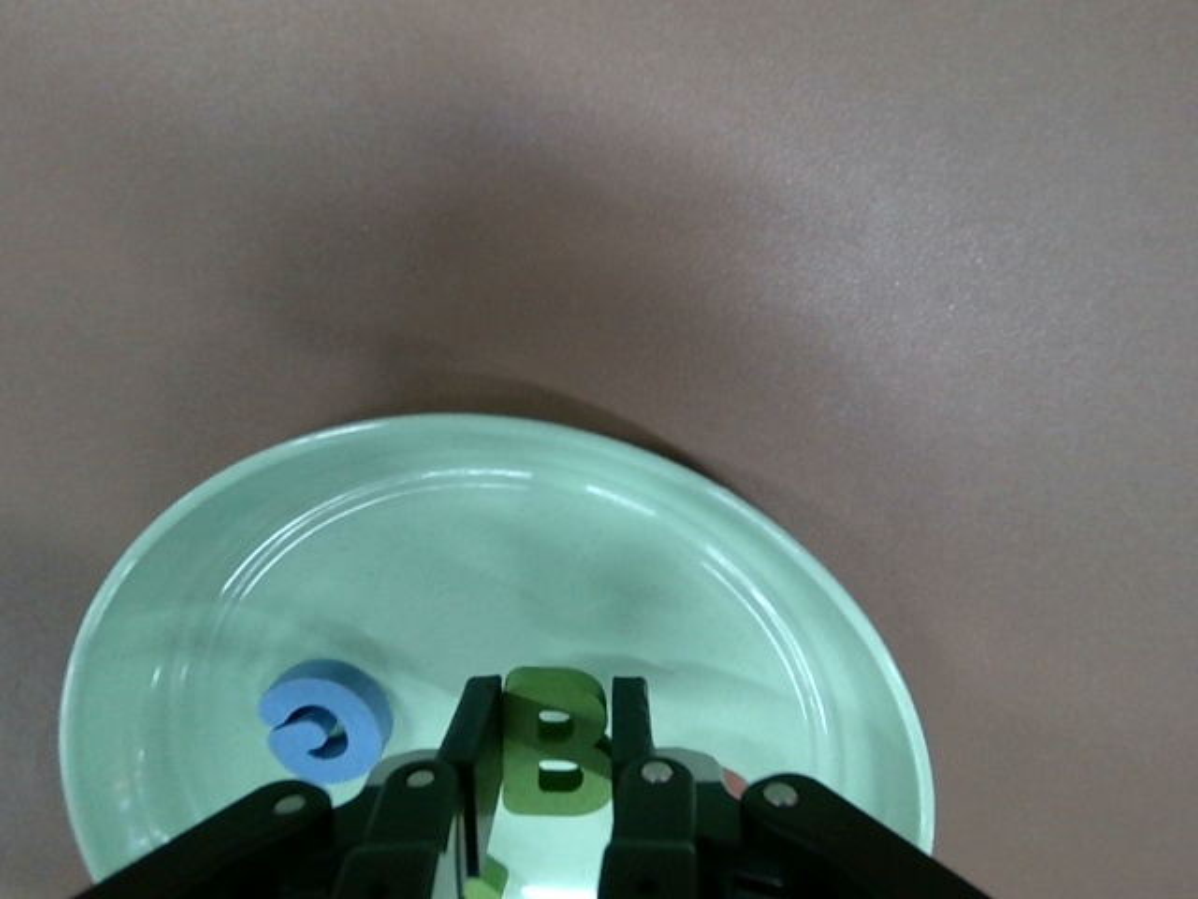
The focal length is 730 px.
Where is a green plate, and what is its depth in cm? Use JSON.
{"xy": [431, 551], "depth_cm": 16.9}
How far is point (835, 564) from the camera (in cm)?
16.6
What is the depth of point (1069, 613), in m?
0.17
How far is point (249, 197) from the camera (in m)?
0.15
